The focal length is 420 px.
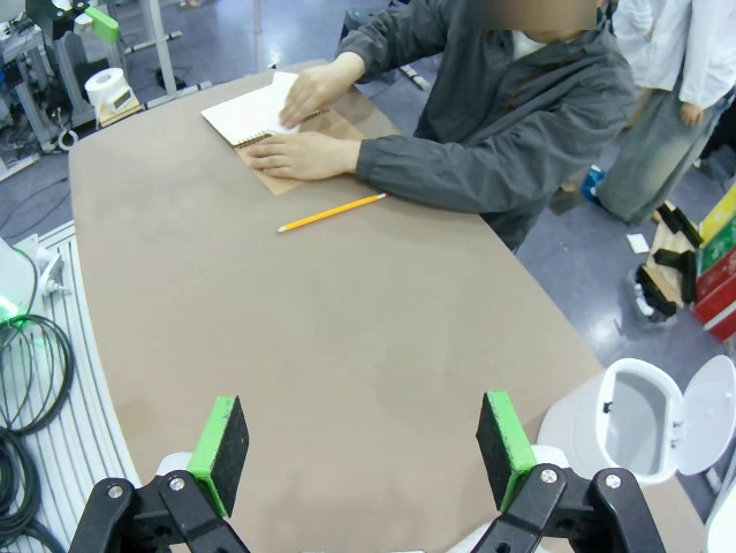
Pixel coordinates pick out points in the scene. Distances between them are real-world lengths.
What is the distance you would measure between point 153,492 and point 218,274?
19.19 inches

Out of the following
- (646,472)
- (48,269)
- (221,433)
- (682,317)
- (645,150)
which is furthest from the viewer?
(682,317)

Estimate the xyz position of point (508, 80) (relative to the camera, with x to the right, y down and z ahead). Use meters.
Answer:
(0.229, -0.323, 0.607)

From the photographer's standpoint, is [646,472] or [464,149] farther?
[464,149]

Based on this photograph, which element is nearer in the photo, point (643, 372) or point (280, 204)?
point (643, 372)

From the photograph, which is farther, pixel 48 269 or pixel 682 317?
pixel 682 317

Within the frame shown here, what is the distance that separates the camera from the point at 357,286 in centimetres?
55.7

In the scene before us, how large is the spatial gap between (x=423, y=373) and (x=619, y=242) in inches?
74.56

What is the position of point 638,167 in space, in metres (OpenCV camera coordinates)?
(1.287, -0.528, 1.653)

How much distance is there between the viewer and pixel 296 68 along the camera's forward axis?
84.3 cm

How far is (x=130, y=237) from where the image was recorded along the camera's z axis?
0.564 metres

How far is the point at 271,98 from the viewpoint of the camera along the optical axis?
76.2 cm

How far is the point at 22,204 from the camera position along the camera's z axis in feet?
5.466

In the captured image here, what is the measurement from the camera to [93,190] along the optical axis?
23.95 inches

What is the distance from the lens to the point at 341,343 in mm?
510

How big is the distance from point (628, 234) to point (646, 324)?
0.547 m

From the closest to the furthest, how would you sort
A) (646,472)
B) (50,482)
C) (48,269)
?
(646,472) < (50,482) < (48,269)

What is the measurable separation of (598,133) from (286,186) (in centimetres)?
50.0

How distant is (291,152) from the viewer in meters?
0.627

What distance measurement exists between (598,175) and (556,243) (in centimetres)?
60.0

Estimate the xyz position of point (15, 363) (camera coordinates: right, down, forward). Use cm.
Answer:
(-65.0, 15.4, 55.9)

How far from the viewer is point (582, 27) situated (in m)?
0.506

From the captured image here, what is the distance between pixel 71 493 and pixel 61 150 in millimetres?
2212
